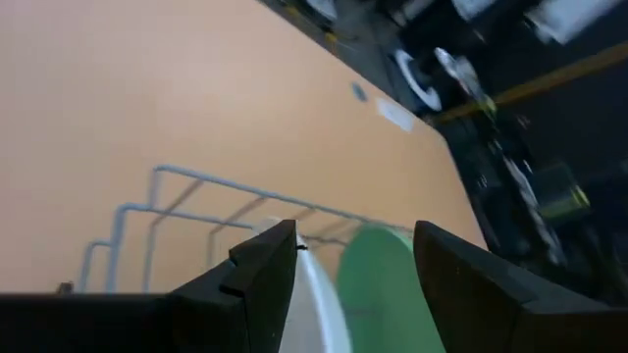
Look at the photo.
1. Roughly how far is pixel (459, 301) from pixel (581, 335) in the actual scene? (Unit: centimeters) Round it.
3cm.
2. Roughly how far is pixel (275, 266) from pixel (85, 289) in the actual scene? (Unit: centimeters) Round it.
32cm.
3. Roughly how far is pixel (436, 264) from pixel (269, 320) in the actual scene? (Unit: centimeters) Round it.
5cm.
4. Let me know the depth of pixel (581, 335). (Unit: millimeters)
44mm.
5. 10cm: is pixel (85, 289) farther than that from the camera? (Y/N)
Y.
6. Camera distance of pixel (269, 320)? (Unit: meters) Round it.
0.07m.
